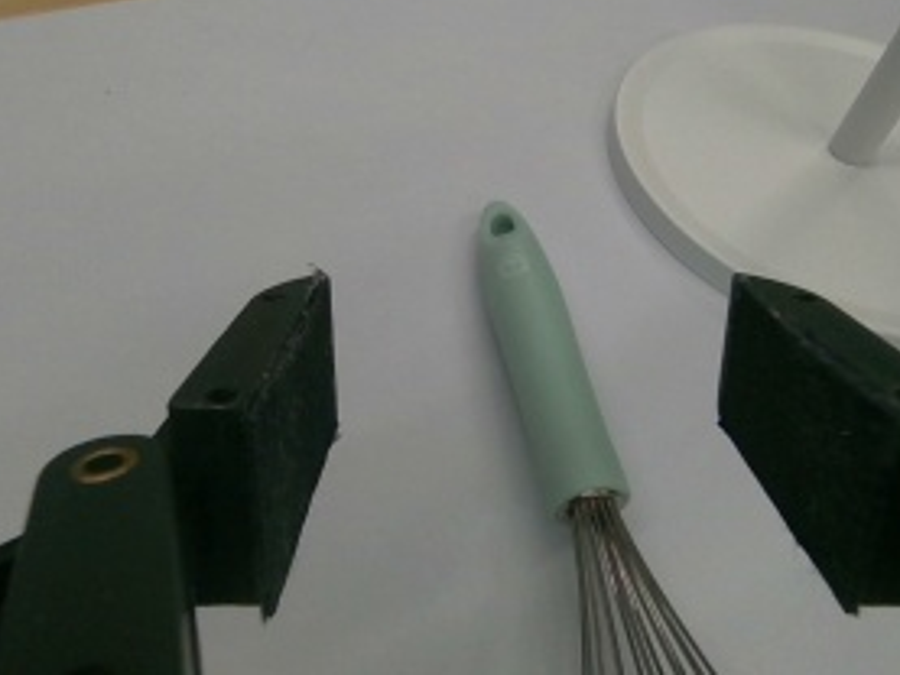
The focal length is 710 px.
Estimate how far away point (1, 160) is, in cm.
28.1
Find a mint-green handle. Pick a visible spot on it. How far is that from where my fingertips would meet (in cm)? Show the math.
Where the fingertips would meet: pixel (515, 332), depth ≈ 11.4 cm
Mint-green handle: pixel (576, 462), depth ≈ 18.4 cm
Forward = object depth - fingertip depth = 18.4 - 11.4 = 7.0 cm
Right of the fingertips ≈ 2.2 cm
Down from the fingertips ≈ 3.8 cm
Distance = √(forward² + right² + down²) = √(7.0² + 2.2² + 3.8²) = 8.3 cm
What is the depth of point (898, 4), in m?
0.421
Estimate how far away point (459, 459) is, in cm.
21.1
